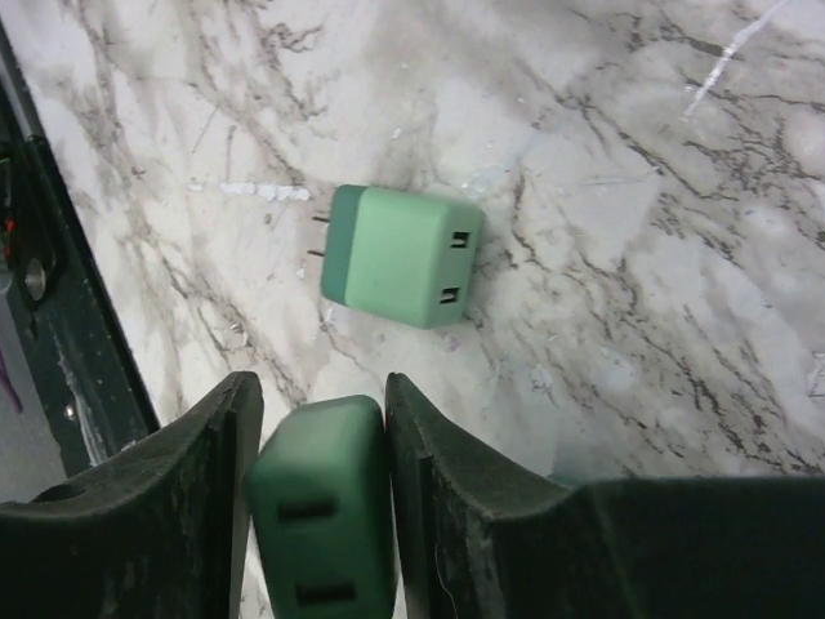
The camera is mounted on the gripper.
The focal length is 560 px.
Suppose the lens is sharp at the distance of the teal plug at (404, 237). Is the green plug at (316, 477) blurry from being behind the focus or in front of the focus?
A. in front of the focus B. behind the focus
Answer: A.
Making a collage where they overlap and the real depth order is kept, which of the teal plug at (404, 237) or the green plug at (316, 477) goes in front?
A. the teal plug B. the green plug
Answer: B.
